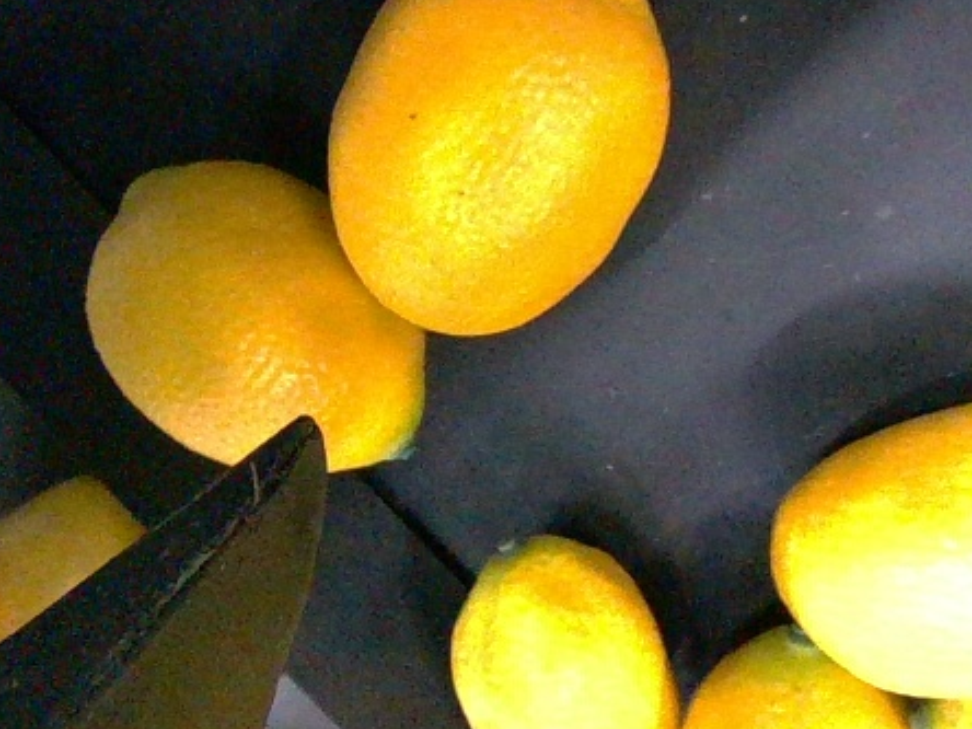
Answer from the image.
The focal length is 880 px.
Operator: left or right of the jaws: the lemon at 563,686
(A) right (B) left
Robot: B
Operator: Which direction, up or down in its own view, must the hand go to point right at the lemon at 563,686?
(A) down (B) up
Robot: A
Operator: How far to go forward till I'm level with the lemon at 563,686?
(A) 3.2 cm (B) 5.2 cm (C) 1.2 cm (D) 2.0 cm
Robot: B
